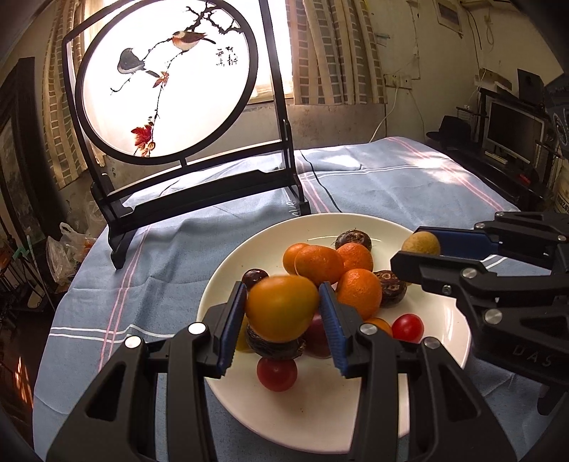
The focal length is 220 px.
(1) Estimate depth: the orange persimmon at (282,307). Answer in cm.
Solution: 9.7cm
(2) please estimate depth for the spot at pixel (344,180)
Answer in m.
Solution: 0.418m
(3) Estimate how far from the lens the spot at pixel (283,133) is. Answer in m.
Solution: 0.318m
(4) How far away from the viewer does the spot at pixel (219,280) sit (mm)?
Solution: 216mm
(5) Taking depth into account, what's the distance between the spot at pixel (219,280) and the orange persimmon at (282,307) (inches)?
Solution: 5.3in
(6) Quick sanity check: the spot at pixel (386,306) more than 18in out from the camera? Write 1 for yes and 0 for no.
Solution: 0
